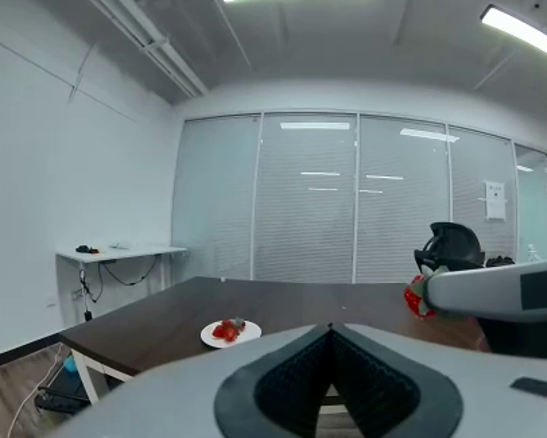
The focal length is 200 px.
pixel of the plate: column 247, row 333
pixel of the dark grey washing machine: no dark grey washing machine in view
